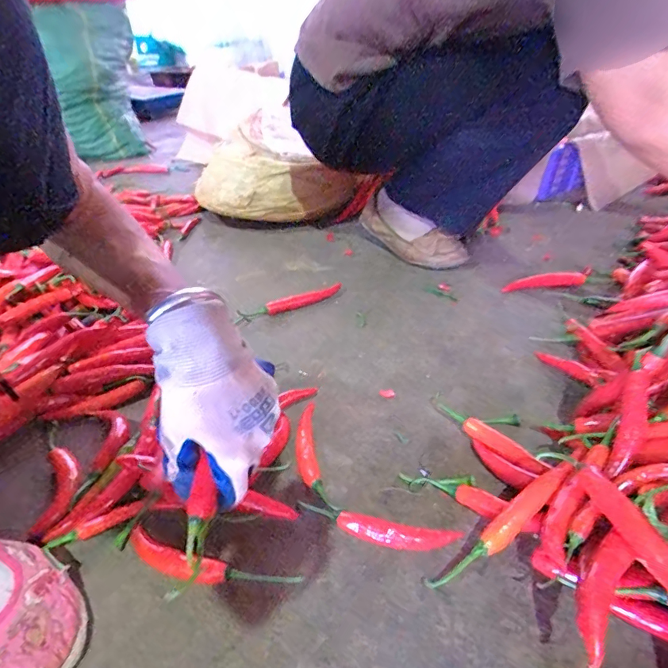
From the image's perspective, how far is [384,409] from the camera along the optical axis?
512mm

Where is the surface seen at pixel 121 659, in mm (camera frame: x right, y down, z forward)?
(-150, 229, 320)

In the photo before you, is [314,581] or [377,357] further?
[377,357]

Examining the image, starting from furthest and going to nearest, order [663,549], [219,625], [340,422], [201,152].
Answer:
[201,152] → [340,422] → [219,625] → [663,549]

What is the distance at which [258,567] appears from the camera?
364 millimetres

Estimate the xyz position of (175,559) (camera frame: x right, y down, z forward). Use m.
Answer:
(-0.128, 0.182, 0.366)

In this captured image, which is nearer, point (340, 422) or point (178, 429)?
point (178, 429)

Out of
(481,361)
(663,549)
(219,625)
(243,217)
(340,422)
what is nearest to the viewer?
(663,549)

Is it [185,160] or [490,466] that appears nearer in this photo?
[490,466]

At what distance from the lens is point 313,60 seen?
66.2 centimetres

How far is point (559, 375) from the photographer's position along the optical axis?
531mm

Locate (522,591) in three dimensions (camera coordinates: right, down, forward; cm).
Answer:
(14.4, 19.7, 34.8)

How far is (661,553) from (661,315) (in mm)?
296

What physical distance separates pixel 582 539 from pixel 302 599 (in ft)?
0.699

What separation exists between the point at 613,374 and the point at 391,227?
449 mm

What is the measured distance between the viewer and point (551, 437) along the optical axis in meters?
0.458

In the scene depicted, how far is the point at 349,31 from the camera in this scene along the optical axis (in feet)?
2.062

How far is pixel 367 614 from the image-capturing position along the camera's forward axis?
340mm

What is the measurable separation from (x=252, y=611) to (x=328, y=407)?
0.223m

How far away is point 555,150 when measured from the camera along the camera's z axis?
0.992m

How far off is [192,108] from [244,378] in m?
1.314

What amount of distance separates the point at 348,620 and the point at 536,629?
13.5 cm

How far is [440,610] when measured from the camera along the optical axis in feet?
1.114
